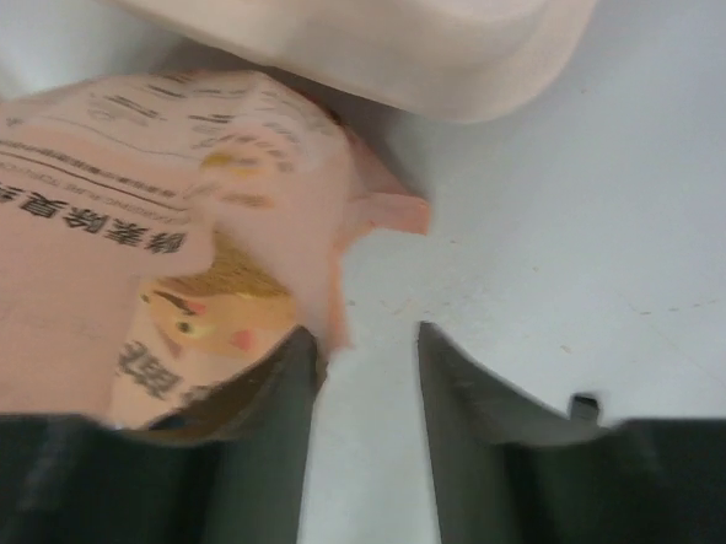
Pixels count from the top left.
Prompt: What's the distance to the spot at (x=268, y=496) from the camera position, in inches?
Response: 2.9

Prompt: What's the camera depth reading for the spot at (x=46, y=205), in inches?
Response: 5.9

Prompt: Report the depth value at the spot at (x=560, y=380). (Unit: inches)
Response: 14.3

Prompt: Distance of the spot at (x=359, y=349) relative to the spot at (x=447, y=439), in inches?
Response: 11.4

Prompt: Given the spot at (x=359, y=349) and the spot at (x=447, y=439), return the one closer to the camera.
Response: spot at (x=447, y=439)

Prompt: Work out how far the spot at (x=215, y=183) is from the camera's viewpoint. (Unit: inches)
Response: 6.3

